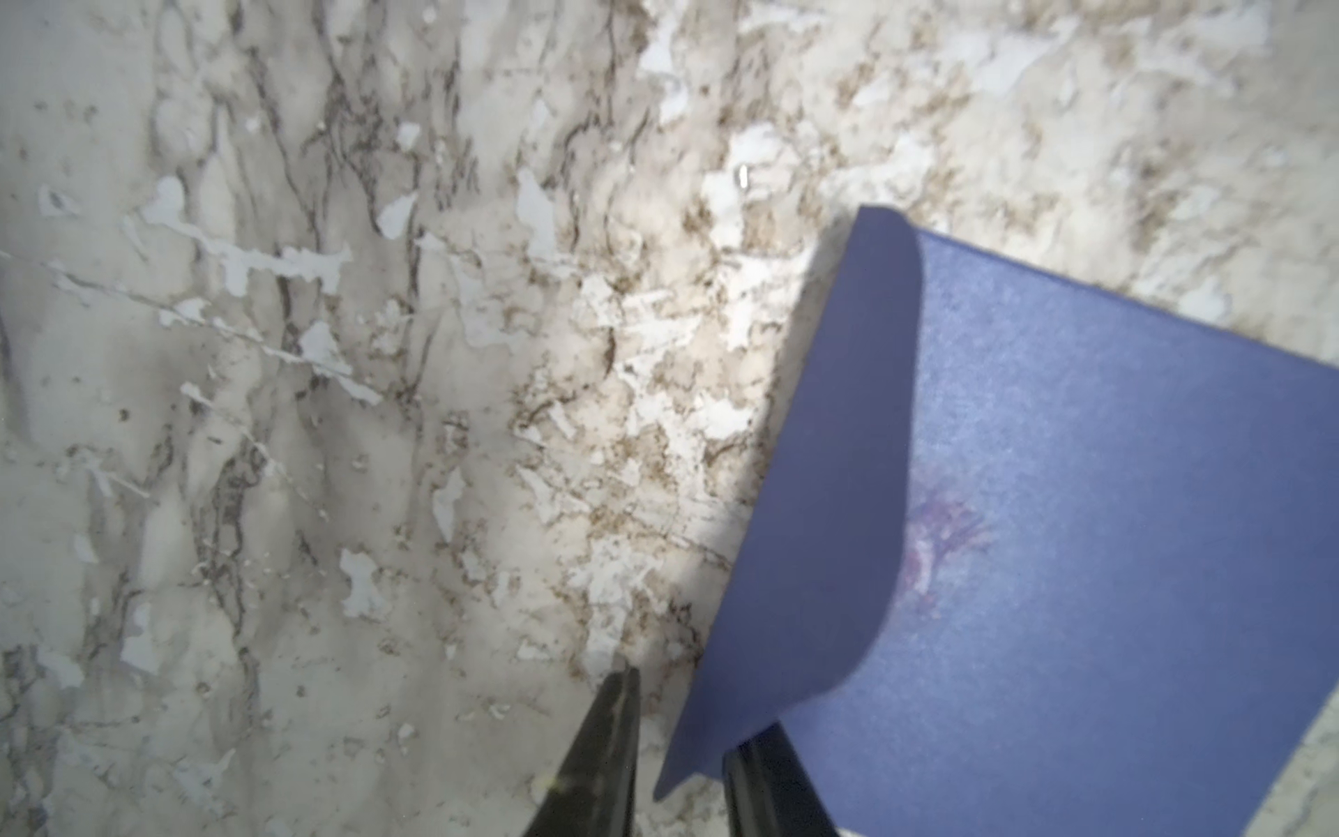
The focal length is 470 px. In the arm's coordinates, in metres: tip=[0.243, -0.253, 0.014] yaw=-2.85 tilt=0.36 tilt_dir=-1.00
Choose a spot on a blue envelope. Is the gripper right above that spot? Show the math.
Blue envelope: at (1029, 614)
Where the gripper would land: (676, 693)
Gap right in the picture ≈ 0.065 m
Gap up in the picture ≈ 0.019 m
Picture right, in the arm's axes = (cos(yaw), sin(yaw)) = (cos(-2.85), sin(-2.85)) = (-0.958, -0.287)
Picture up, in the arm's axes = (-sin(yaw), cos(yaw)) = (0.287, -0.958)
Move = gap right · picture right + gap up · picture up = 0.065 · (-0.958, -0.287) + 0.019 · (0.287, -0.958) = (-0.057, -0.037) m
New position = tip + move = (0.243, -0.253) + (-0.057, -0.037) = (0.186, -0.290) m
Length of the move = √((-0.057)² + (-0.037)²) = 0.068 m
Lined up (within 0.02 m)? 0.068 ≥ 0.02, so no
